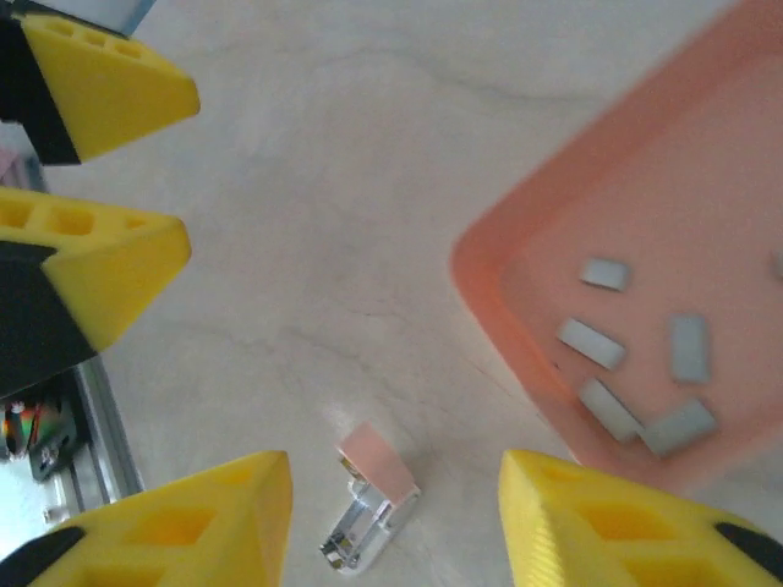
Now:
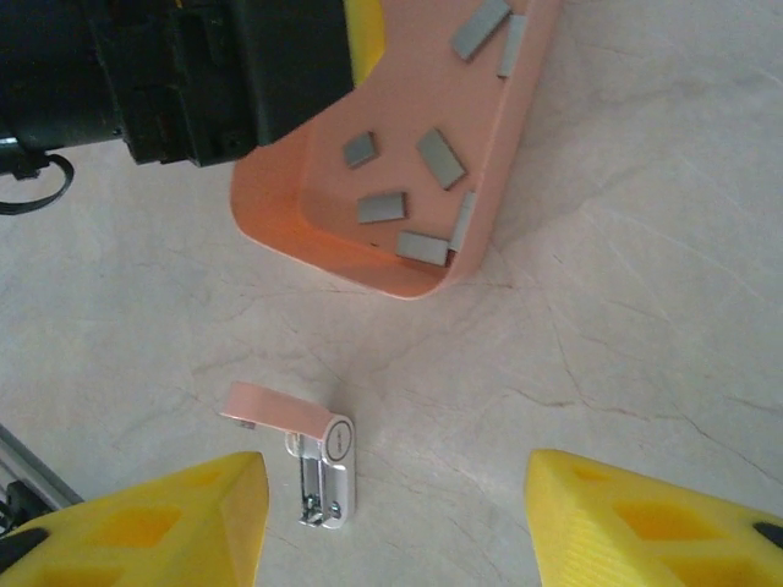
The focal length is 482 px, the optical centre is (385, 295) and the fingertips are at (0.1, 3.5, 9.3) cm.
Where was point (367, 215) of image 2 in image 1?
[569, 337]
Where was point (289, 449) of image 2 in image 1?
[350, 485]
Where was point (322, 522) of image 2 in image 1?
[340, 567]
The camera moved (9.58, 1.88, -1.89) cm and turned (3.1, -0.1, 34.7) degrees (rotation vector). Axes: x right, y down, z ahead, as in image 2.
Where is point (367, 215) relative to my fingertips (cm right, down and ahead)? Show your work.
Match in image 1: (569, 337)
Lens distortion: small
With the camera's turn undone = (569, 337) rotated by (-3.1, 0.1, -34.7) degrees = (569, 249)
Shift in x = 569 - 367 = 202 px
Pixels from centre = 569 - 385 = 184 px
Depth = (focal length × move right - pixels from centre × move ahead) / shift = (482 × 9.58 - 184 × (-1.89)) / 202 = (4617.56 - (-347.76)) / 202 = 4965.32 / 202 = 24.6 cm
Right of the camera = (x - centre x) × depth / focal length = (367 - 385) × 24.6 / 482 = -0.9 cm
Down from the camera = (y - centre y) × depth / focal length = (215 - 295) × 24.6 / 482 = -4.1 cm
From the fingertips = (right, down, depth) - fingertips = (-0.9, -4.1, 24.6) - (0.1, 3.5, 9.3) = (-1.0, -7.6, 15.3) cm
If I closed now, would that point be between the fingertips? no
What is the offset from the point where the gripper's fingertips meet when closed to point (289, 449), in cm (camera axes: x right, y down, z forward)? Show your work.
Match in image 1: (350, 485)
Lens distortion: small
With the camera's turn undone = (350, 485) rotated by (-3.1, 0.1, -34.7) degrees = (475, 500)
Shift in x = 475 - 289 = 186 px
Pixels from centre = 475 - 385 = 90 px
Depth = (focal length × move right - pixels from centre × move ahead) / shift = (482 × 9.58 - 90 × (-1.89)) / 186 = (4617.56 - (-170.1)) / 186 = 4787.66 / 186 = 25.7 cm
Right of the camera = (x - centre x) × depth / focal length = (289 - 385) × 25.7 / 482 = -5.1 cm
Down from the camera = (y - centre y) × depth / focal length = (449 - 295) × 25.7 / 482 = 8.2 cm
From the fingertips = (right, down, depth) - fingertips = (-5.1, 8.2, 25.7) - (0.1, 3.5, 9.3) = (-5.2, 4.7, 16.4) cm
If I closed now, would that point be between the fingertips? no
